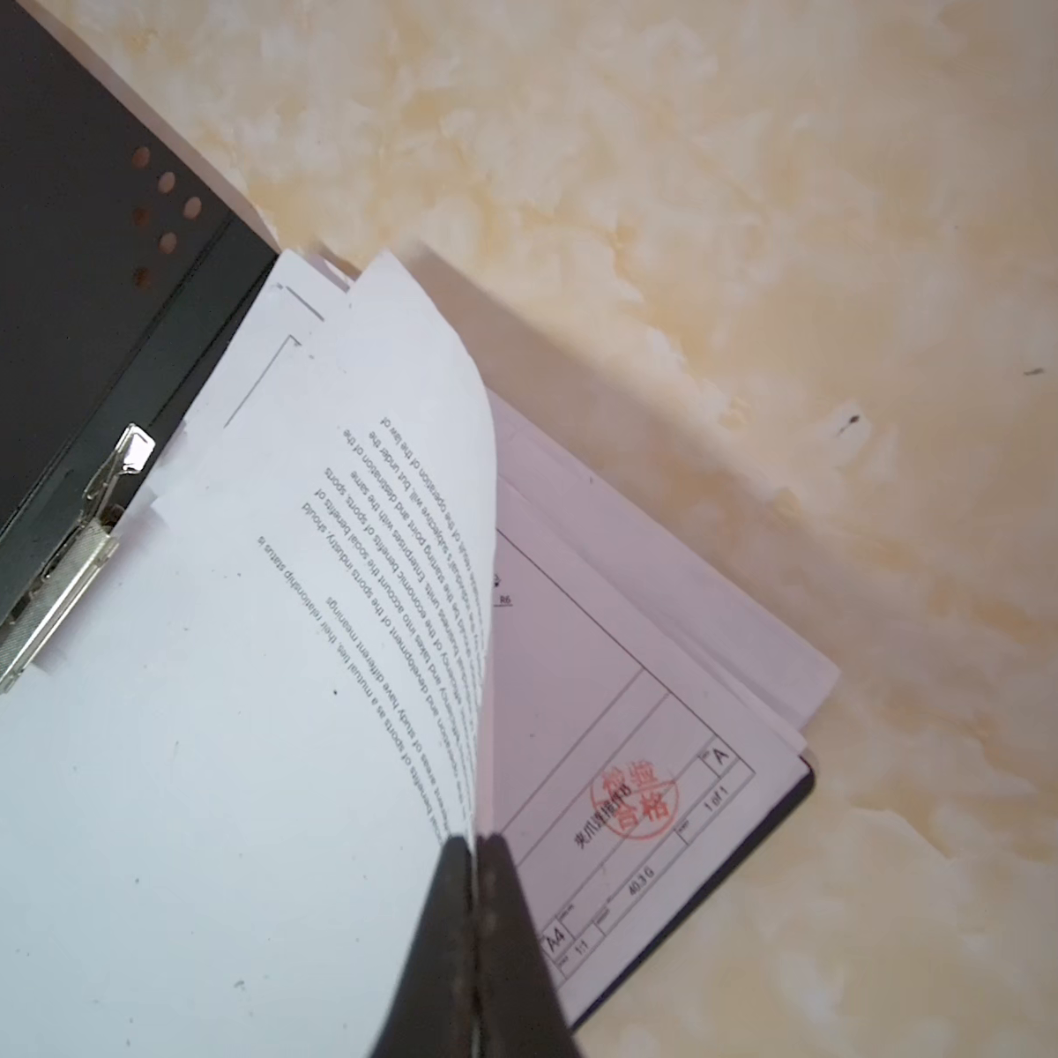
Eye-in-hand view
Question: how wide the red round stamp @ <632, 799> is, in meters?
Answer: 0.025 m

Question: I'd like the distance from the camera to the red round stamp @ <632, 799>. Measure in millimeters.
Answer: 174 mm

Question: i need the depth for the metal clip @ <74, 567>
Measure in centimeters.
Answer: 19.5 cm

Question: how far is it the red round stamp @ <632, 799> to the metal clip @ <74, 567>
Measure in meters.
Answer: 0.190 m

